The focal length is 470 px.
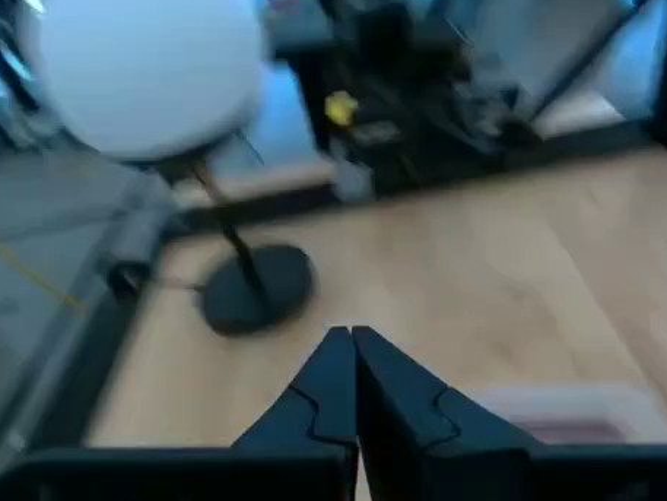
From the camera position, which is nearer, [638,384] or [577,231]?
[638,384]

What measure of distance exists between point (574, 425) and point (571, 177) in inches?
14.45

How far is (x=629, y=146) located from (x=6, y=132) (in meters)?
4.241

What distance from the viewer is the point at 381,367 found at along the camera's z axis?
0.277 ft

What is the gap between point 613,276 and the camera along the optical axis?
19.39 inches

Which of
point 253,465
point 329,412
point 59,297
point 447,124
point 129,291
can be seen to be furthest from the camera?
point 59,297

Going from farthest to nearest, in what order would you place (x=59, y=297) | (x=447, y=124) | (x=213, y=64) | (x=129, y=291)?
(x=59, y=297), (x=129, y=291), (x=447, y=124), (x=213, y=64)

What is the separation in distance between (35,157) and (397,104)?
13.851 ft

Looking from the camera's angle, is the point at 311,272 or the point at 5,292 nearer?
the point at 311,272

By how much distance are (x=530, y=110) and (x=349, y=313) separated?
0.373 meters

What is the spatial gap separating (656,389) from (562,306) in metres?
0.109

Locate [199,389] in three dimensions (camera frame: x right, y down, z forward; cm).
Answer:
(-14.5, 14.9, 49.6)

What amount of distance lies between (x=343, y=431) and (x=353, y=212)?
2.065 feet

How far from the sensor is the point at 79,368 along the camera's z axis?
55.8 cm

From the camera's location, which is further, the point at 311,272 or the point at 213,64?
the point at 311,272

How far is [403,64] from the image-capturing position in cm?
47.6

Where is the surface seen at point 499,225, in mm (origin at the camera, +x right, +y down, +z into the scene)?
(202, -30, 592)

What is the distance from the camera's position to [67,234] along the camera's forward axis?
258.3 centimetres

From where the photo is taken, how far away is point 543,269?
520mm

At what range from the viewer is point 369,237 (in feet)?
2.072

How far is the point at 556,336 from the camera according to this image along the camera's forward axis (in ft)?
1.486

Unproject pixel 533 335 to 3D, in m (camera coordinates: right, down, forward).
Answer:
(0.189, 0.081, 0.460)

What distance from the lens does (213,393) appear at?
1.596ft
